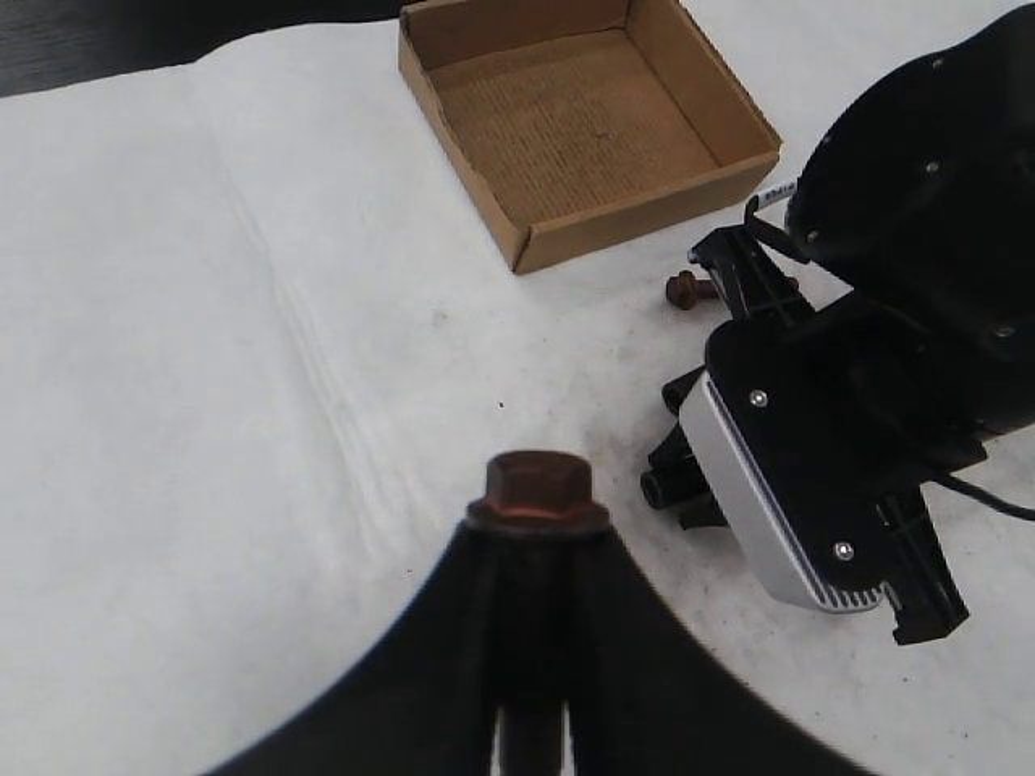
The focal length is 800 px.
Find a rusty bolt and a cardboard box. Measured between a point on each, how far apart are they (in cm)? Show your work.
Rusty bolt: pixel (536, 489), depth ≈ 10.8 cm
Cardboard box: pixel (582, 122), depth ≈ 46.0 cm
Offset in the image plane ≈ 15.5 cm
Depth offset = 46.0 - 10.8 = 35.2 cm
Total distance = √(offset in the image plane² + depth offset²) = √(15.5² + 35.2²) = 38.5 cm
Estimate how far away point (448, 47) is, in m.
0.451
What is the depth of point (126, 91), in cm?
41.3
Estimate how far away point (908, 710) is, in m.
0.335
